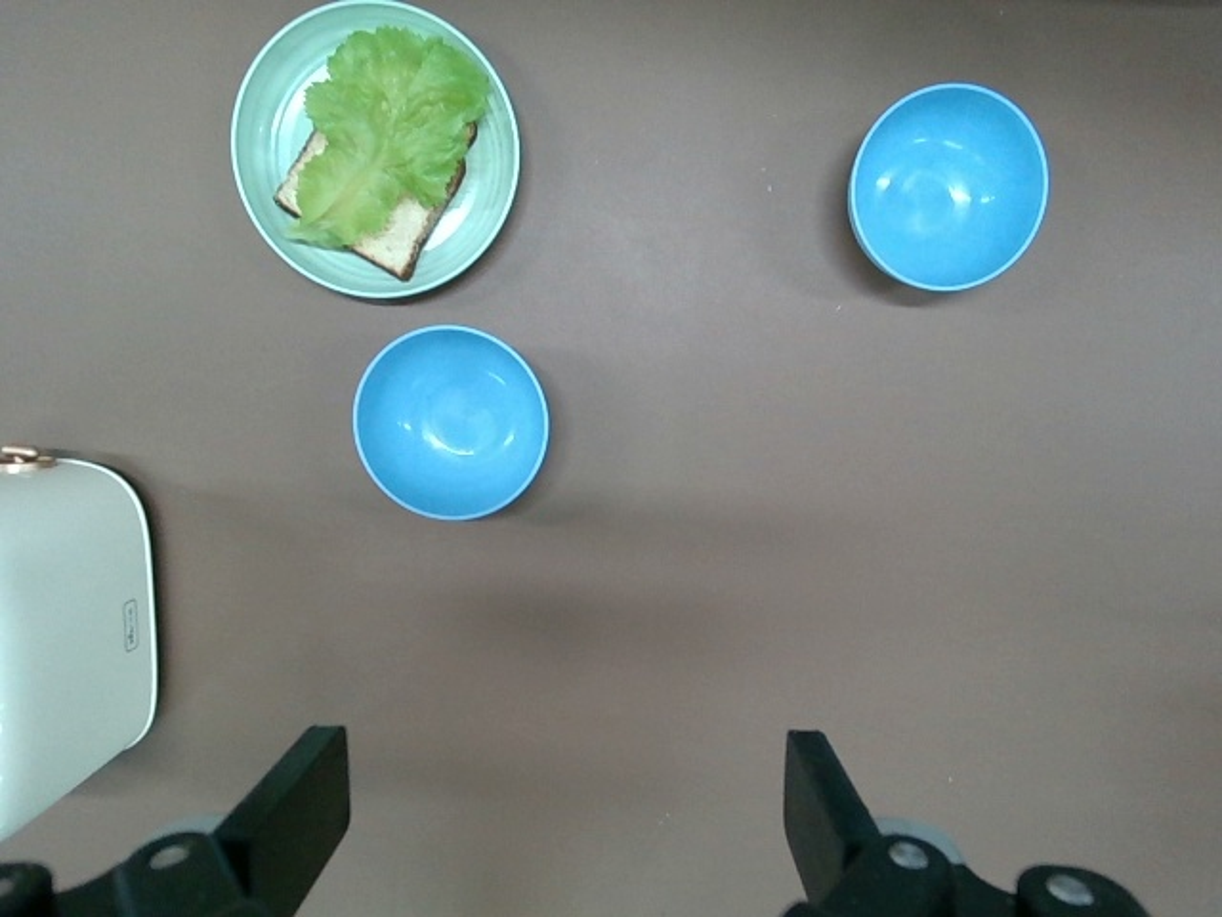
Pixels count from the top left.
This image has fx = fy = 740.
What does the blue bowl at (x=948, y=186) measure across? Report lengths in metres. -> 0.130
